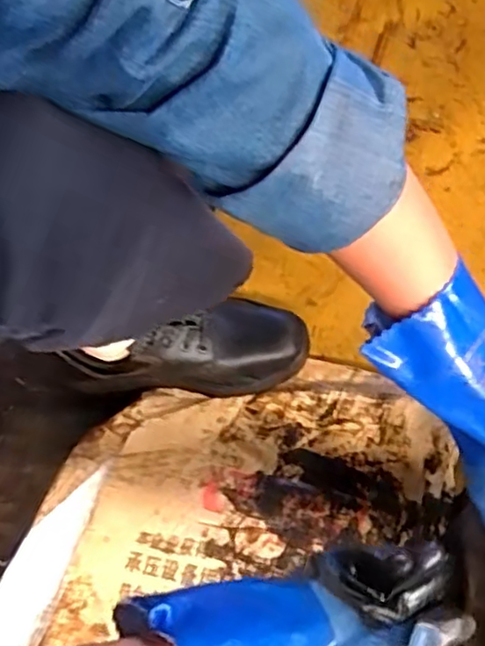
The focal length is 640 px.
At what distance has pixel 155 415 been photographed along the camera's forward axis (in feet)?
2.23

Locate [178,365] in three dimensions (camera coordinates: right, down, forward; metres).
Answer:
(-0.054, 0.041, 0.664)

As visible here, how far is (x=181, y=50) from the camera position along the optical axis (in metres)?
0.26

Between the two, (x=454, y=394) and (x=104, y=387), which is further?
(x=104, y=387)

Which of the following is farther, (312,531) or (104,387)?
(104,387)

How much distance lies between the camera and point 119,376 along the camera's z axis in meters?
0.69

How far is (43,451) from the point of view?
726mm

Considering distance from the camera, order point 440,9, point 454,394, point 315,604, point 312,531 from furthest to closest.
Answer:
point 440,9 → point 312,531 → point 315,604 → point 454,394

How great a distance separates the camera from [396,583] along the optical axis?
46.3 cm

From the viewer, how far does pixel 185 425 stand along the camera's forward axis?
0.68 meters

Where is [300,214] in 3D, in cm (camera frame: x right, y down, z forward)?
(3.1, -5.3, 30.8)

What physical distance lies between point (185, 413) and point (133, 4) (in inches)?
19.50

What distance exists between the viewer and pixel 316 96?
285mm

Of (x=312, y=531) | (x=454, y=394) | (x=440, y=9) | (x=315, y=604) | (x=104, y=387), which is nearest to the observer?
(x=454, y=394)

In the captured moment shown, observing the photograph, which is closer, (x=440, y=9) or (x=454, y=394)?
(x=454, y=394)

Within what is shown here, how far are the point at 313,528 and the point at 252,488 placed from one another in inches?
2.86

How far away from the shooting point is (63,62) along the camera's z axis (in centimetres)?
25.0

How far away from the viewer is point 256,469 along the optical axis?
666 millimetres

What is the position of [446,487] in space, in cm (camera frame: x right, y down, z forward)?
(19.0, 15.1, 56.0)

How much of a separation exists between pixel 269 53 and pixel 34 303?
165 mm

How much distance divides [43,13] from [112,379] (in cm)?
48.9

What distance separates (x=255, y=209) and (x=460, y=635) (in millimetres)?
312

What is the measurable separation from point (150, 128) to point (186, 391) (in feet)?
1.52
